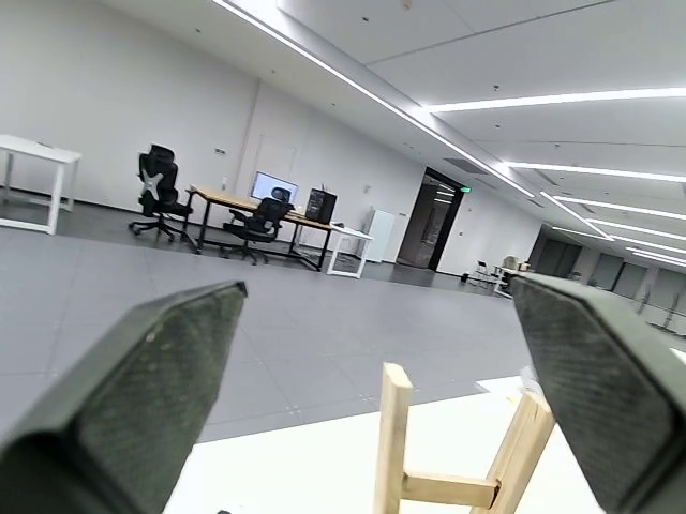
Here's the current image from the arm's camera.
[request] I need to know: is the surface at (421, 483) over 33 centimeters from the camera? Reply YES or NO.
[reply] NO
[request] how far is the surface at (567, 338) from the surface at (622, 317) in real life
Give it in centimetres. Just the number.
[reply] 1.1
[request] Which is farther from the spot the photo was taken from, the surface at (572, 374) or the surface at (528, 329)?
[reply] surface at (528, 329)
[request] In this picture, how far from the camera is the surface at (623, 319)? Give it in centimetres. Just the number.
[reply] 6.1
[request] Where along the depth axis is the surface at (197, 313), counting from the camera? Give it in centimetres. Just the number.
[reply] 7.3
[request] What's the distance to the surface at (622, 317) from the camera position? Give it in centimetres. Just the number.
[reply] 6.1
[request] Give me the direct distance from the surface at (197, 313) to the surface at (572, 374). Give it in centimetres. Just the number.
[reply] 8.2
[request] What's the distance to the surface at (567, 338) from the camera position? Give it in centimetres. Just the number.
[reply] 6.9
